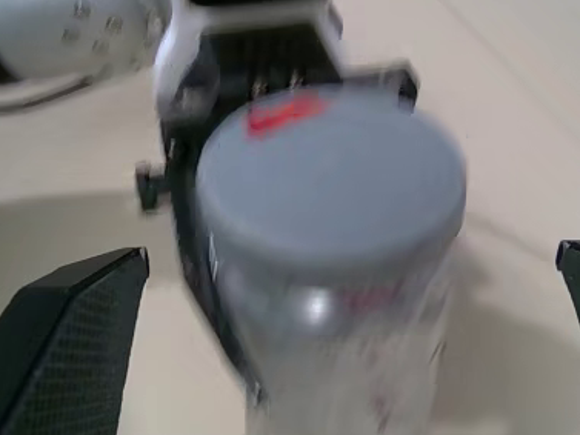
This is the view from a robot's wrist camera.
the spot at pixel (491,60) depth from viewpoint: 50.3 centimeters
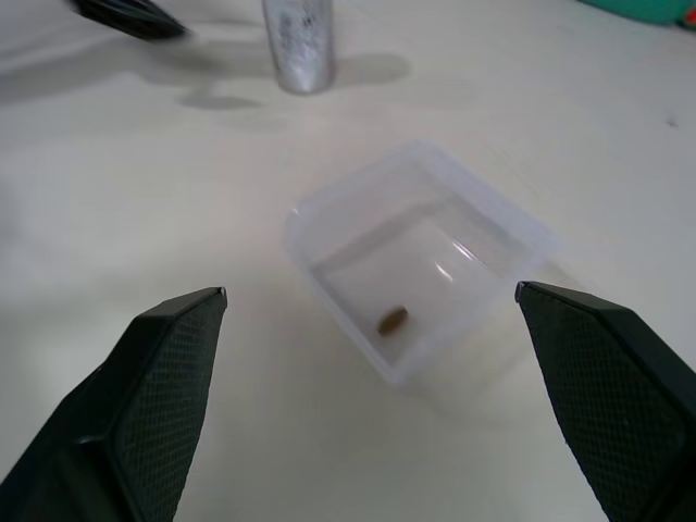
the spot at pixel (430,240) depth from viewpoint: 27.9 centimeters
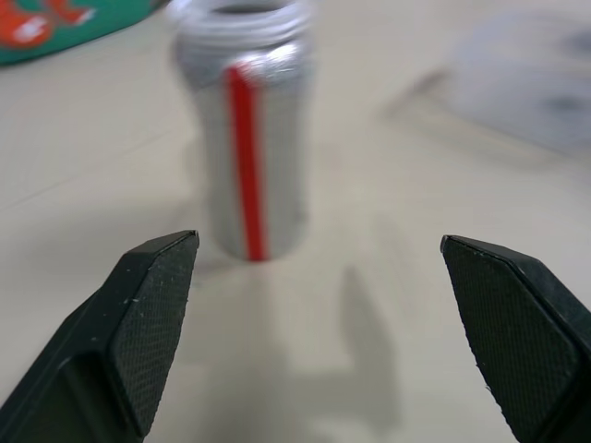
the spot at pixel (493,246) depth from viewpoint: 8.5 centimeters
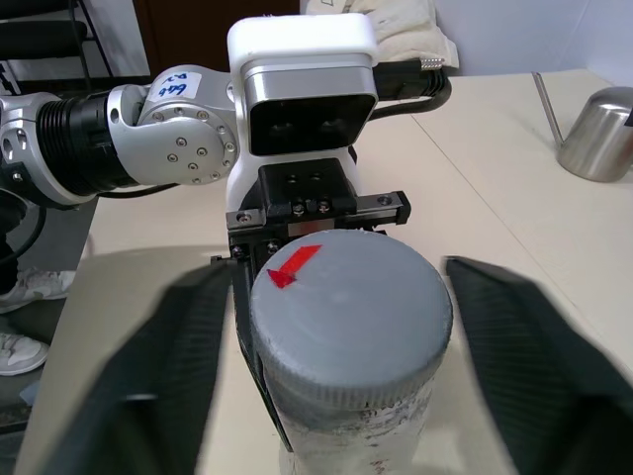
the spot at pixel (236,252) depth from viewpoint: 15.7 centimeters
